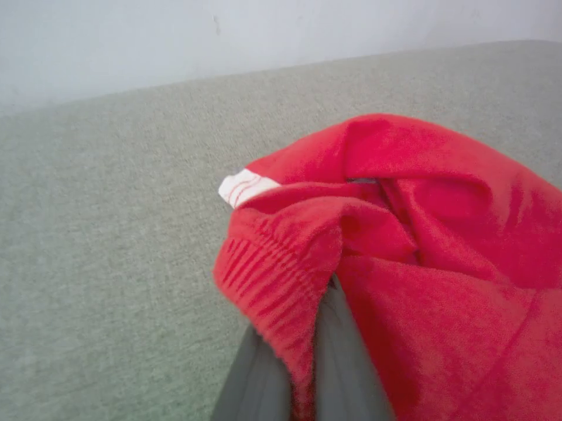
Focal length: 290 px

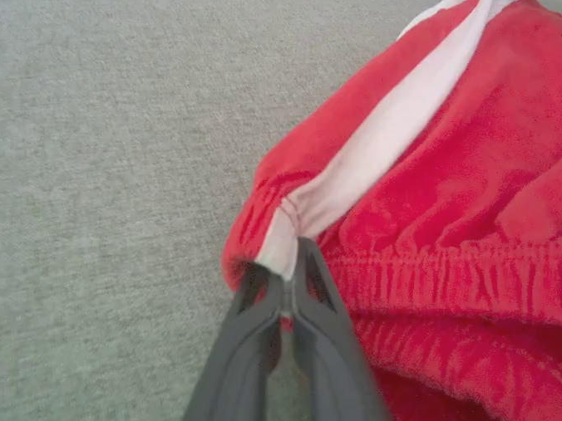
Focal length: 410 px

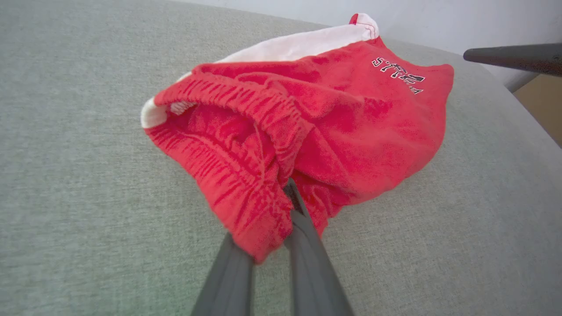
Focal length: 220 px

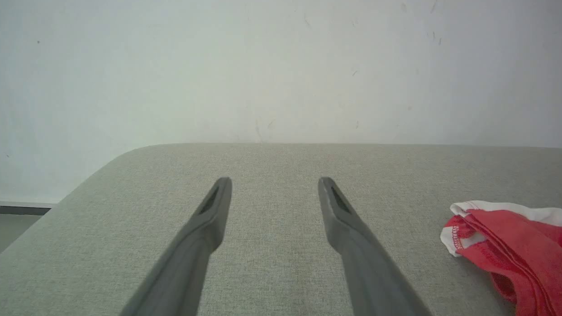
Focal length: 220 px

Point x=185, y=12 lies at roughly 47 cm from the camera.
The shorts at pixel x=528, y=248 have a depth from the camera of 17 cm.
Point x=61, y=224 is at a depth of 28 cm.
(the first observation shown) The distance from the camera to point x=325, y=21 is 39 cm.
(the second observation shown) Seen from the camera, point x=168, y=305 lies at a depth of 11 cm.
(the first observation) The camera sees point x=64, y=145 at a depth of 21 cm.
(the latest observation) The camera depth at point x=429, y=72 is 52 cm.
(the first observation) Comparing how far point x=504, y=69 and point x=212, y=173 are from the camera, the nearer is point x=212, y=173.
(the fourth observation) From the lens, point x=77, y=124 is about 62 cm away.
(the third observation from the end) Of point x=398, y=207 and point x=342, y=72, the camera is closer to point x=398, y=207.
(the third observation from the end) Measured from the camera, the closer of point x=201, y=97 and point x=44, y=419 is point x=44, y=419.
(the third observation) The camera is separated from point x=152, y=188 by 12 cm.
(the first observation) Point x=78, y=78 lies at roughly 35 cm from the camera.
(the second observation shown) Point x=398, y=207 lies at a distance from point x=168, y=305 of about 7 cm.
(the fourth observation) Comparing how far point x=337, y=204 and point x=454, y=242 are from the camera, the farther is point x=454, y=242.
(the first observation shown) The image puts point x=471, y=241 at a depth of 13 cm.
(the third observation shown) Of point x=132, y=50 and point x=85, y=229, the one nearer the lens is point x=85, y=229.
